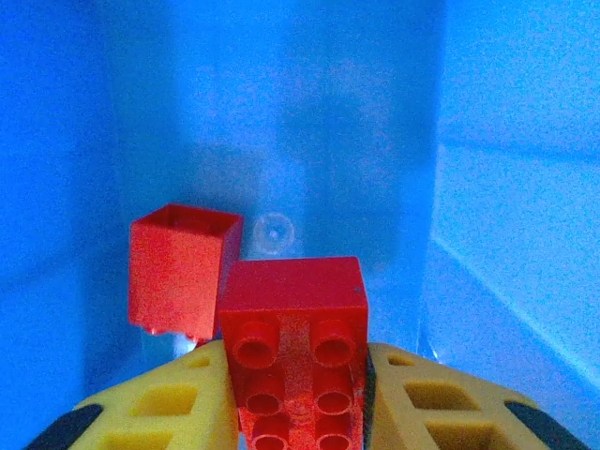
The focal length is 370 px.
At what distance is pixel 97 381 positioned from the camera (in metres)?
0.143

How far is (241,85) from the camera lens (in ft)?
0.454

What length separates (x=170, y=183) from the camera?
0.150 m

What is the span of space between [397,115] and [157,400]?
0.120 metres

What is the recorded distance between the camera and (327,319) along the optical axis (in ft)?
0.253

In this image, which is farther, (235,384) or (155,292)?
(155,292)

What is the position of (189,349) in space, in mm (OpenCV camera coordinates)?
(-48, 56, 168)

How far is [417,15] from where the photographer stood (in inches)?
5.00

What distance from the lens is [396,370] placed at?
0.074 m

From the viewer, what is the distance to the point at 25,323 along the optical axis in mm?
111

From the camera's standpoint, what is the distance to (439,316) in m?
0.137

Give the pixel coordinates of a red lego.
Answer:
(295, 374)

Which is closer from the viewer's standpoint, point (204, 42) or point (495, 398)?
point (495, 398)

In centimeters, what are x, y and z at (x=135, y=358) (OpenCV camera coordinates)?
(-7.3, 6.0, 16.7)

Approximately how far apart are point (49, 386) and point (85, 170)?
76 mm

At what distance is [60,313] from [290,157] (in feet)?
0.324

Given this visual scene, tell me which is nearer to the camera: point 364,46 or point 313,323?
point 313,323

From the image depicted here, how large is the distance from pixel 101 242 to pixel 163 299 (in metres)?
0.041
